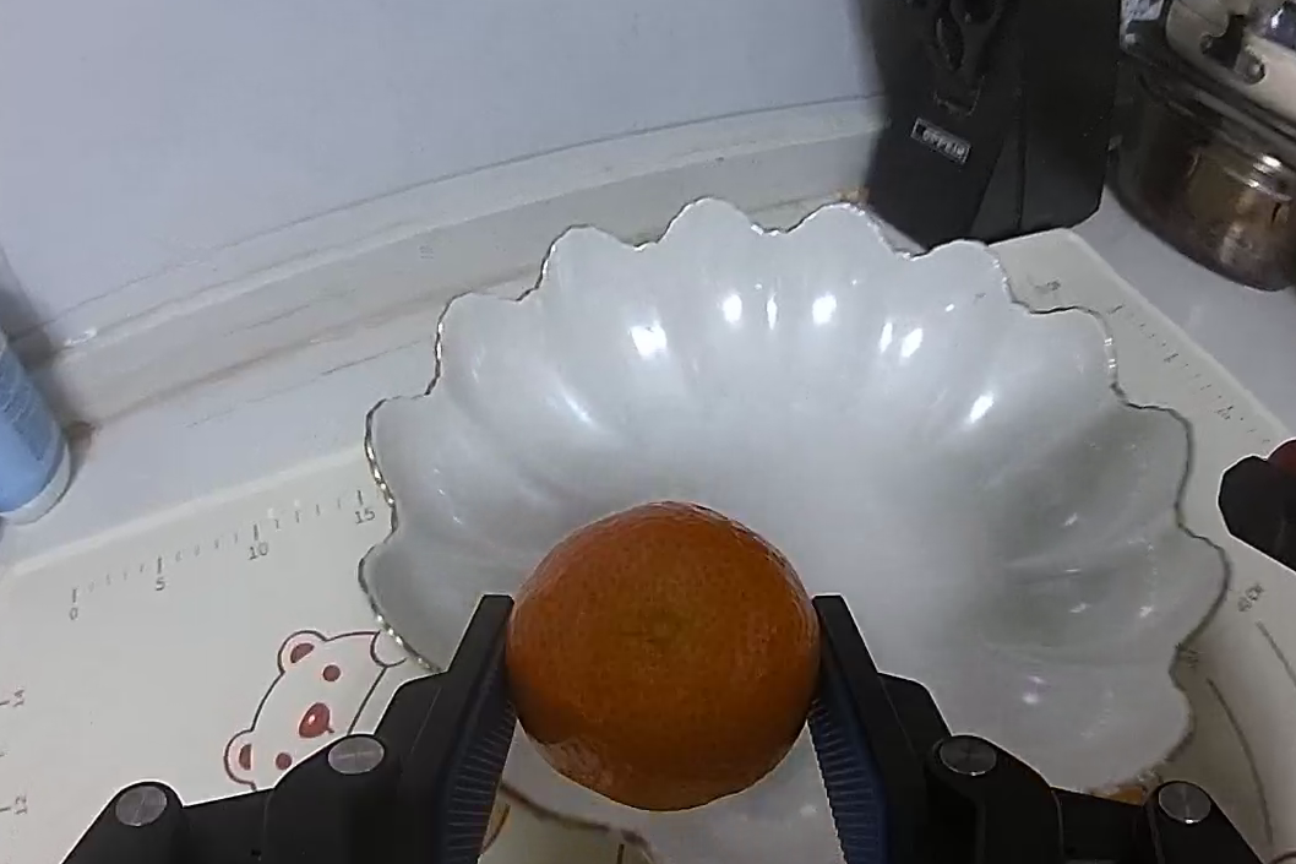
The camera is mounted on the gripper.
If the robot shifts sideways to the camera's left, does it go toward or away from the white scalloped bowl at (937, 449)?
away from

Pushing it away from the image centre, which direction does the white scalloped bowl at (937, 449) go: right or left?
right

